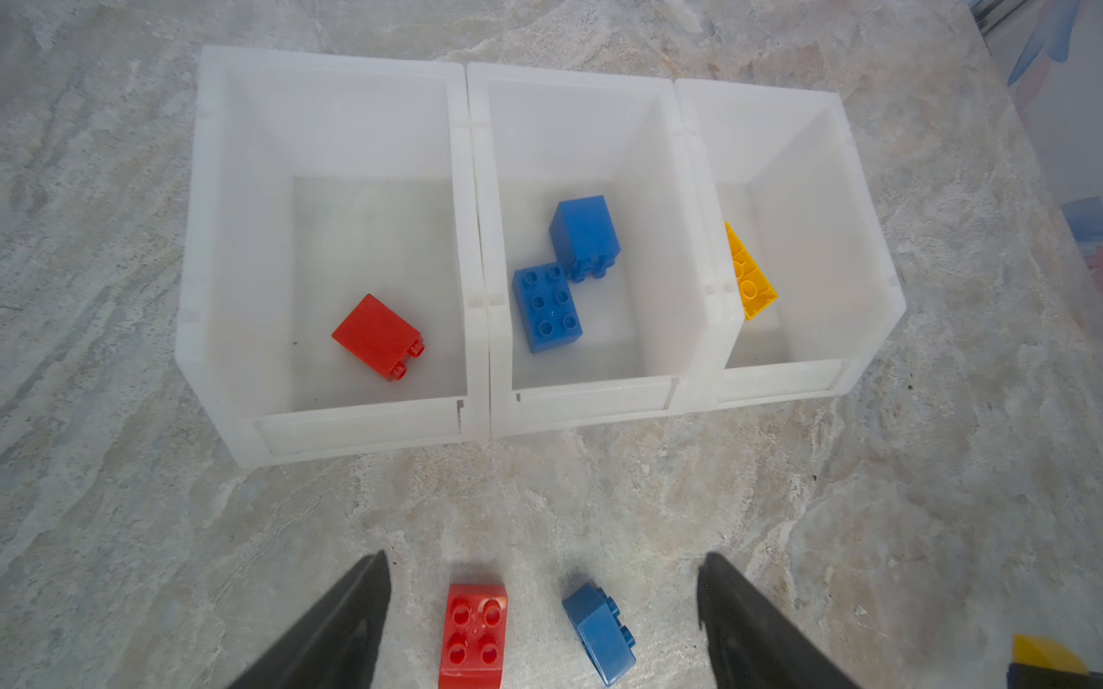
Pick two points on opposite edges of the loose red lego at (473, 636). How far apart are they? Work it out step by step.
Real size ~ 3.2 cm
Opposite edges: (443, 634), (505, 640)
Size in the image = sqrt((505 - 443)**2 + (640 - 634)**2) = 62 px
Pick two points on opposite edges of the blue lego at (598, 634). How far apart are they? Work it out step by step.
Real size ~ 2.2 cm
Opposite edges: (582, 643), (620, 622)
Size in the image = sqrt((620 - 582)**2 + (643 - 622)**2) = 43 px
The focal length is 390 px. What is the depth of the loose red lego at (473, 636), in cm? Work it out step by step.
Distance from the camera = focal length * real size / size in the image = 390 * 3.2 / 62 = 20.1 cm
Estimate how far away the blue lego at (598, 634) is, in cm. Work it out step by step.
Distance from the camera = focal length * real size / size in the image = 390 * 2.2 / 43 = 20.0 cm
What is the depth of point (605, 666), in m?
0.20
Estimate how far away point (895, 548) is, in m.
0.28
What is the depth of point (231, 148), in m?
0.18
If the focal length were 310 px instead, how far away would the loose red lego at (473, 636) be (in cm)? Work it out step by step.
Distance from the camera = focal length * real size / size in the image = 310 * 3.2 / 62 = 16.0 cm
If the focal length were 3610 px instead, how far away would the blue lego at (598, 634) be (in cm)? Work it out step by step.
Distance from the camera = focal length * real size / size in the image = 3610 * 2.2 / 43 = 184.7 cm
